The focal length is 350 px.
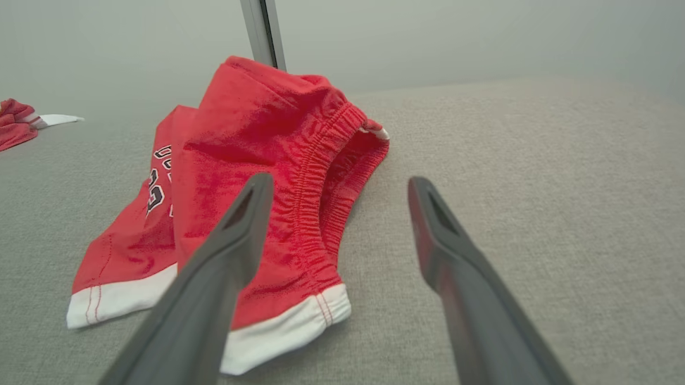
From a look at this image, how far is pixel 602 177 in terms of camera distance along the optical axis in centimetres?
26.4

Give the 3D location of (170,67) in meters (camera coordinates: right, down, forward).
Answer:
(-0.368, -0.268, 0.717)

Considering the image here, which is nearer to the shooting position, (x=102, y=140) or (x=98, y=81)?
(x=102, y=140)

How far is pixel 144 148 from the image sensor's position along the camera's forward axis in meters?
0.366

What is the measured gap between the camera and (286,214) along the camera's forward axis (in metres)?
0.201

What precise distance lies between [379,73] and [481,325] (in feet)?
2.319

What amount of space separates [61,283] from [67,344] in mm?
51

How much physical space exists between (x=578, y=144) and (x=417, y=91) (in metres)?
0.203

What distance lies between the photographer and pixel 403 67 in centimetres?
70.2

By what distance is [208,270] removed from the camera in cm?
7.4

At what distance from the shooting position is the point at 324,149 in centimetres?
21.0

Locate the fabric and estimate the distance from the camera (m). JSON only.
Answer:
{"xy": [339, 179], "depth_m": 0.250}

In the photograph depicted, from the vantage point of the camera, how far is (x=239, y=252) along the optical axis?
0.268ft

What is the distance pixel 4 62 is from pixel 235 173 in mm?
897

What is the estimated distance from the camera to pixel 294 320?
16.8 cm

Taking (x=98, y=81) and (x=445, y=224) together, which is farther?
(x=98, y=81)

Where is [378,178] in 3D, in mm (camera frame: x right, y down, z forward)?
(29, -12, 281)

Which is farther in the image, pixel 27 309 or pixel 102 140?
pixel 102 140
